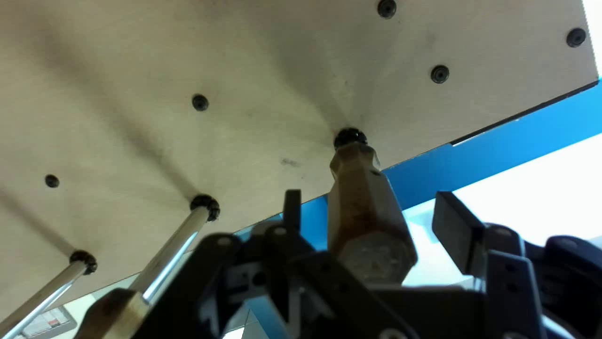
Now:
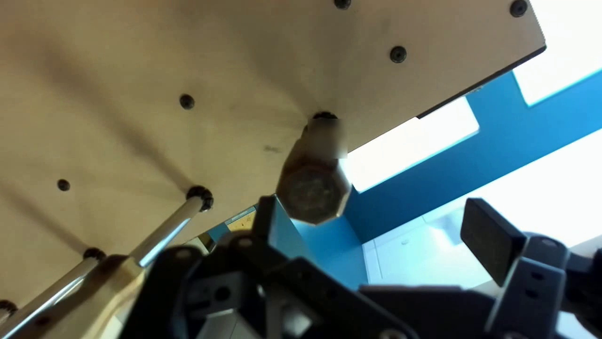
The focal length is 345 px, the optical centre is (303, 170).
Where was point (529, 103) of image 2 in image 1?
hidden
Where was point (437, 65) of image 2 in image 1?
[480, 89]
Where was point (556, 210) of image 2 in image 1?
[532, 215]
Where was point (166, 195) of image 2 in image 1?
[168, 202]
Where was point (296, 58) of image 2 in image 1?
[328, 67]
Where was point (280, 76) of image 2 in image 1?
[308, 85]
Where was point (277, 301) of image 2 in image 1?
on the gripper
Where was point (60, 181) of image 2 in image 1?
[48, 177]
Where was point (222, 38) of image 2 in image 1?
[247, 36]
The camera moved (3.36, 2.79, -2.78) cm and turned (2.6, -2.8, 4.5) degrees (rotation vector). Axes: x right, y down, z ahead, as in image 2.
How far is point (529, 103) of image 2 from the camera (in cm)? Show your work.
In image 1: hidden, so can't triangulate
Depth ~ 361.0 cm
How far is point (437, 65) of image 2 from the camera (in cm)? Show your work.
In image 1: (480, 89)
Lens distortion: small
Without the rotation = (480, 89) rotated by (-2.6, 2.8, -4.5) degrees = (493, 89)
Shift in x = 493 - 437 = 56 px
Pixels from centre = 493 - 303 = 190 px
Depth = (focal length * move right - pixels from centre * move ahead) / shift = (345 * 3.36 - 190 * (-2.78)) / 56 = (1159.2 - (-528.2)) / 56 = 1687.4 / 56 = 30.1 cm
